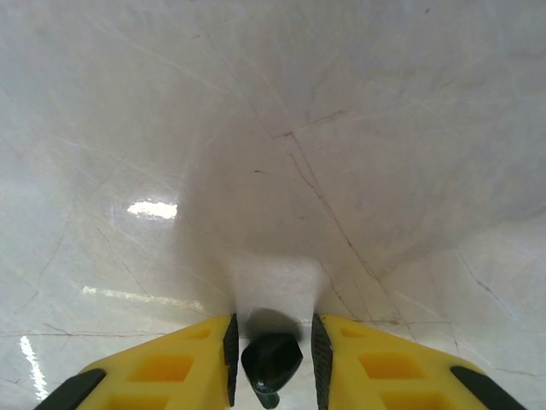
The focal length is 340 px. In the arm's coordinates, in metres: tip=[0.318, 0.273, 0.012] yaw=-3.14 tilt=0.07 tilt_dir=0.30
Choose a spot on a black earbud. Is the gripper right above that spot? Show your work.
Black earbud: pixel (271, 360)
Where the gripper would land: (274, 332)
Offset right in the image: about -0.001 m
Offset up in the image: about -0.005 m
Image right, in the arm's axes = (cos(yaw), sin(yaw)) = (cos(-3.14), sin(-3.14)) = (-1.000, -0.002)
Image up, in the arm's axes = (-sin(yaw), cos(yaw)) = (0.002, -1.000)
Move = offset right * image right + offset up * image up = -0.001 * (-1.000, -0.002) + (-0.005) * (0.002, -1.000) = (0.001, 0.005) m
New position = tip + move = (0.318, 0.273) + (0.001, 0.005) = (0.319, 0.278) m
Length of the move = sqrt(0.001^2 + 0.005^2) = 0.005 m
Lined up (within 0.02 m)? 0.005 < 0.02, so yes
